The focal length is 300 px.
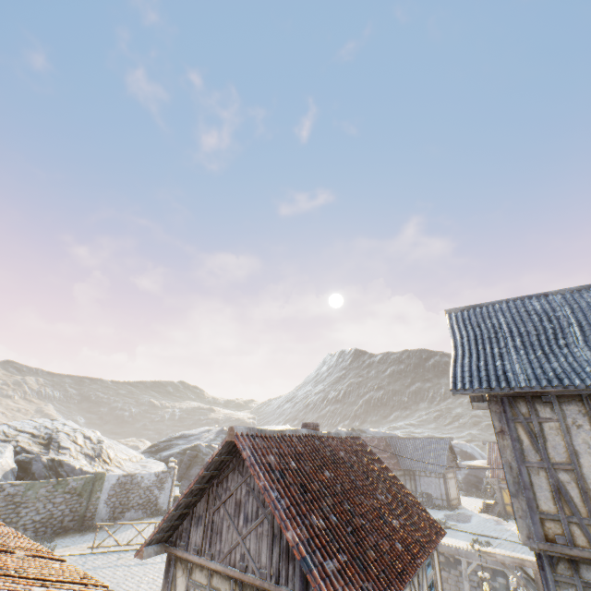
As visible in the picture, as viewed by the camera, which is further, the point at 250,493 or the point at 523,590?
the point at 523,590

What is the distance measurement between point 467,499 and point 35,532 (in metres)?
38.5

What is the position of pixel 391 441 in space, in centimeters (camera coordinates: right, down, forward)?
(1125, 1723, 3478)

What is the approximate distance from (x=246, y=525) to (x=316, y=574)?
7.78 feet

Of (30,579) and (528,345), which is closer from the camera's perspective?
(30,579)

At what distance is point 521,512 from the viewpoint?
245 inches

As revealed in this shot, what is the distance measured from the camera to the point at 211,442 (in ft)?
129

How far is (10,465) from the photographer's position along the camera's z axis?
1961cm

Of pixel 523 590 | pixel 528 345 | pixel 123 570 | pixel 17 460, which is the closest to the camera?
pixel 528 345

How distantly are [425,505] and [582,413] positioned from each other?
96.4ft

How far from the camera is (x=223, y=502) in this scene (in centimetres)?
750

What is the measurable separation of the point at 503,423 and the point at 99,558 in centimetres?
1973

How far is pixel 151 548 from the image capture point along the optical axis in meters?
7.75

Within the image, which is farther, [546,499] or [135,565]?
[135,565]

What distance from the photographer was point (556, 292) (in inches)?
348

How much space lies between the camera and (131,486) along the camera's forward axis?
72.0 feet

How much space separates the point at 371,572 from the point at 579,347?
22.7 feet

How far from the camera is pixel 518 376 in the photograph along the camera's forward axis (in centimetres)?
687

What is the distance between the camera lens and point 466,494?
34.3m

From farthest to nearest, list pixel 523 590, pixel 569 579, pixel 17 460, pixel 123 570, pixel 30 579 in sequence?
pixel 17 460 > pixel 523 590 > pixel 123 570 > pixel 569 579 > pixel 30 579

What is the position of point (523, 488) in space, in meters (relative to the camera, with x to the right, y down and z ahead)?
(4.84, 4.12, 6.29)

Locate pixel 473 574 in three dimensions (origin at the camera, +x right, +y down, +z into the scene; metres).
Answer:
(10.18, 16.00, 16.92)

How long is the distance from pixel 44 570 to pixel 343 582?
222 inches
